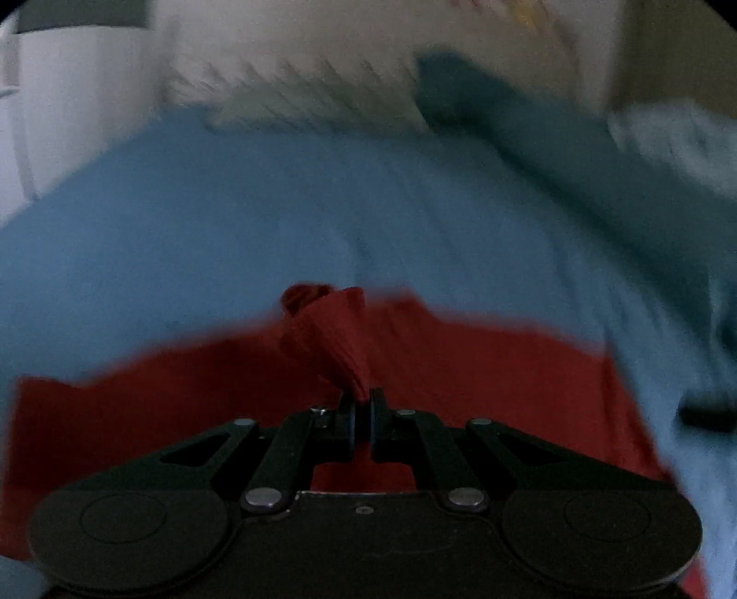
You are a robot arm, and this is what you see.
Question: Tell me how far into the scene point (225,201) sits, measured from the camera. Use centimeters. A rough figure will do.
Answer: approximately 50 cm

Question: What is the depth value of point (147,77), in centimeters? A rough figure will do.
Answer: approximately 102 cm

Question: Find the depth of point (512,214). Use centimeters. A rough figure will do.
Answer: approximately 58 cm

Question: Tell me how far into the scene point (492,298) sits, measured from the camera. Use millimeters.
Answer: approximately 384 mm

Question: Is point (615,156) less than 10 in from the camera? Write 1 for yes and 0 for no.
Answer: 0

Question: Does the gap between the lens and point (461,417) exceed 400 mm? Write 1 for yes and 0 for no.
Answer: 0

